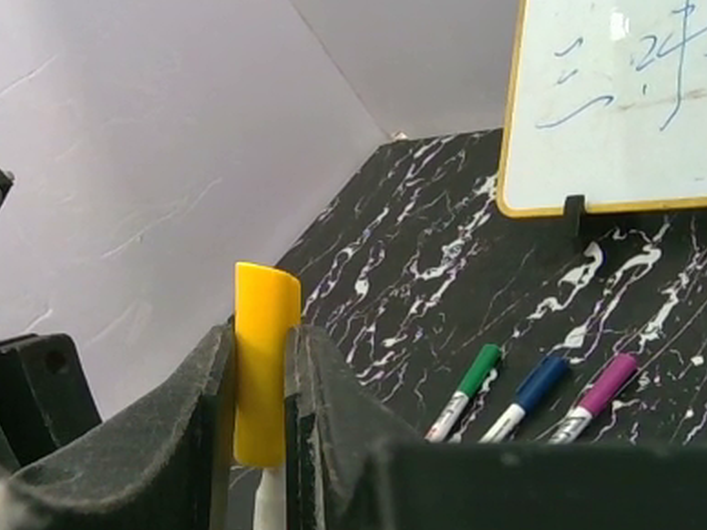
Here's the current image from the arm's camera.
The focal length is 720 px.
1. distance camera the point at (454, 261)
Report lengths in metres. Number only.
0.617
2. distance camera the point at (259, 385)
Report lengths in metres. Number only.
0.146
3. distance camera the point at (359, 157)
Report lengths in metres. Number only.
0.921
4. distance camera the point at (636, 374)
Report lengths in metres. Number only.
0.422
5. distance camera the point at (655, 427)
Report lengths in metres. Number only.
0.390
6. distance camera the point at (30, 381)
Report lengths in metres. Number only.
0.188
